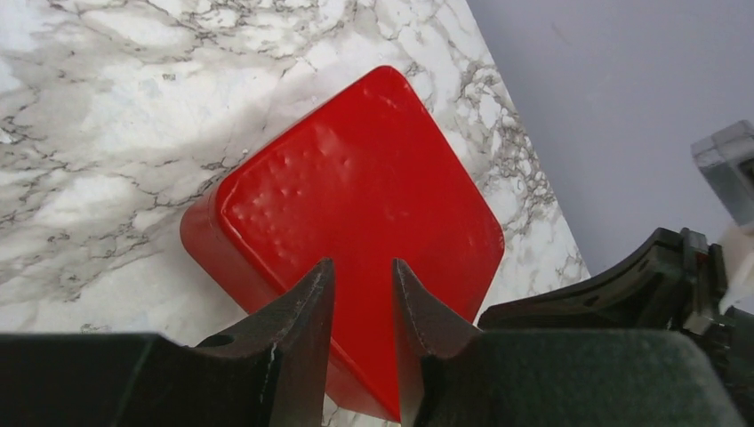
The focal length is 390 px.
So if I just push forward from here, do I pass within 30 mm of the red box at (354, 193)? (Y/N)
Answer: N
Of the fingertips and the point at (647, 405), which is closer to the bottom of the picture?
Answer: the point at (647, 405)
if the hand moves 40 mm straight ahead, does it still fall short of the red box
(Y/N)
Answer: Y
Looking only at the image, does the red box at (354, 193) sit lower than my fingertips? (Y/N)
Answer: N
